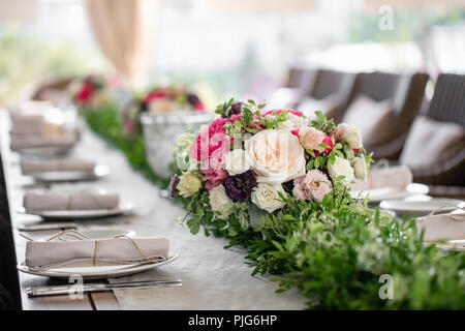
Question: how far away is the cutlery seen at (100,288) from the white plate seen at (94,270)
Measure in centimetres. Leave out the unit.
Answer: 4.9

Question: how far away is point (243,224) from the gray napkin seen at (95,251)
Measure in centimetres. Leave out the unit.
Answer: 26.9

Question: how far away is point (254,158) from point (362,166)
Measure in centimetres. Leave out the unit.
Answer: 19.4

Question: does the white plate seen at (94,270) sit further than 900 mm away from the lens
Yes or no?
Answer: yes

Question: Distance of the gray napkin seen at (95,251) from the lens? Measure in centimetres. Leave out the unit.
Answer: 173.1

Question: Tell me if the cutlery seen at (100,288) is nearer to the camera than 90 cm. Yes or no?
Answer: no

